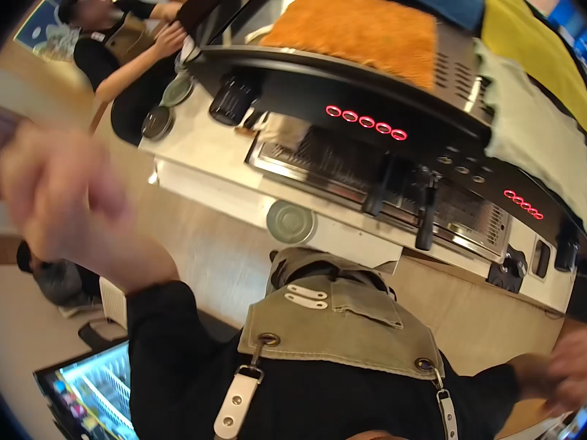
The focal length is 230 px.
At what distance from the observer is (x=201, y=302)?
158.5 centimetres

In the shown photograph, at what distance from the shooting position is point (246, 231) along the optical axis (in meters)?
1.553

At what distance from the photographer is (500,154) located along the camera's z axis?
5.48 inches

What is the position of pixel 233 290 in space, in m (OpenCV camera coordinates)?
(-0.444, 0.516, 1.555)

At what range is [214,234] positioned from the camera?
157.7 cm

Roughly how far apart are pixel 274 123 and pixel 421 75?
37.1 cm

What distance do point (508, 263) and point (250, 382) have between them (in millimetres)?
805

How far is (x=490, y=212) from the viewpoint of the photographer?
0.406 meters

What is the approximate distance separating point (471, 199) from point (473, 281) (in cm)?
135.0

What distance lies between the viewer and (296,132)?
0.453 metres

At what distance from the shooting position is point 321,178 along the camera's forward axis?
47.8 centimetres

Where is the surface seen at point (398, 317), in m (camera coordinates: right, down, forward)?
(0.161, 0.151, 0.298)

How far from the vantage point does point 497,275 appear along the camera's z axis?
49.2 centimetres

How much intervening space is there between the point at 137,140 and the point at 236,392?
3.019 ft

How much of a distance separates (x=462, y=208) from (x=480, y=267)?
271 millimetres

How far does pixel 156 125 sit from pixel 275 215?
58.0cm

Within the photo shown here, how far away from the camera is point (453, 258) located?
1.743 ft

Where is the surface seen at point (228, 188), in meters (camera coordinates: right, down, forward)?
(-0.220, -0.107, 0.739)
